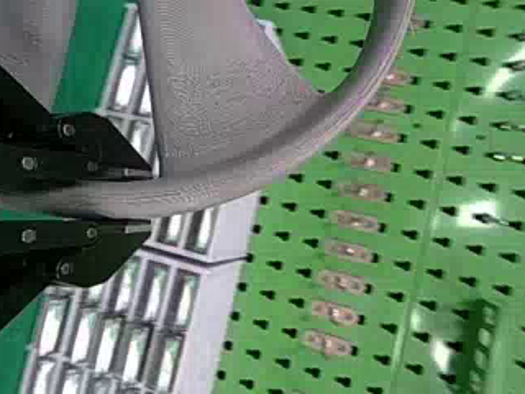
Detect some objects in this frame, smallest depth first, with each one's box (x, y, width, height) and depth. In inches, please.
small metal plate: [302, 330, 51, 26]; 22.0 in
small metal plate: [312, 300, 47, 27]; 22.1 in
small metal plate: [325, 240, 49, 23]; 22.4 in
small metal plate: [317, 269, 51, 27]; 22.5 in
small metal plate: [340, 182, 47, 20]; 22.7 in
small metal plate: [331, 210, 50, 23]; 22.8 in
small metal plate: [348, 153, 46, 19]; 22.9 in
small metal plate: [348, 121, 54, 23]; 23.1 in
small metal plate: [366, 95, 39, 20]; 23.2 in
small metal plate: [384, 69, 26, 18]; 23.2 in
small metal plate: [409, 15, 21, 19]; 23.3 in

